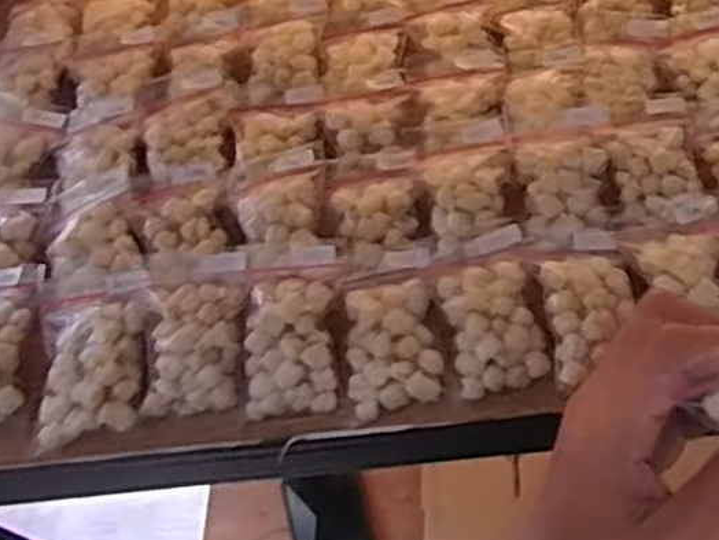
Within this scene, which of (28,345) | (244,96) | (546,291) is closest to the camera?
(546,291)

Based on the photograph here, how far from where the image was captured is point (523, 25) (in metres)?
0.427

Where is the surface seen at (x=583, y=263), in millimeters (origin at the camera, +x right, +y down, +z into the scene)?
(96, -3, 352)

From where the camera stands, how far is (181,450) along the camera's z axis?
37.3cm

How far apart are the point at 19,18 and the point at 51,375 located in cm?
22.2

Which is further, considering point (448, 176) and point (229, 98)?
point (229, 98)

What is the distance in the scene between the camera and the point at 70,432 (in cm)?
37.0

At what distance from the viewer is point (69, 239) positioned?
0.408 m

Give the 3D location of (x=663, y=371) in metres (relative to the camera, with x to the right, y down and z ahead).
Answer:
(0.096, 0.033, 0.260)

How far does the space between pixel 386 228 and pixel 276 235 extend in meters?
0.048

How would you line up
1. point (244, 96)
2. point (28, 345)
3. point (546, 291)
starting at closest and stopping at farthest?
point (546, 291) → point (28, 345) → point (244, 96)

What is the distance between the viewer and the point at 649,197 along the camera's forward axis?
36.1cm

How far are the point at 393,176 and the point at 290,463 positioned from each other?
132 millimetres

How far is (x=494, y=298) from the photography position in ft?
1.149

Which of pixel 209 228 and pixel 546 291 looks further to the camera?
pixel 209 228

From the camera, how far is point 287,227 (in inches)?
15.13

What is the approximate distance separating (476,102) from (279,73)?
0.106 m

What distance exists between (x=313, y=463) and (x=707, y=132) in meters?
0.231

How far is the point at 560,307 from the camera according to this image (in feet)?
1.126

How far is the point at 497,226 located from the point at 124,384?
0.168m

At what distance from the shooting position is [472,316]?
0.349 m

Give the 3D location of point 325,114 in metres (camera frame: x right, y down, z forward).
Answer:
(-0.016, -0.076, 0.419)
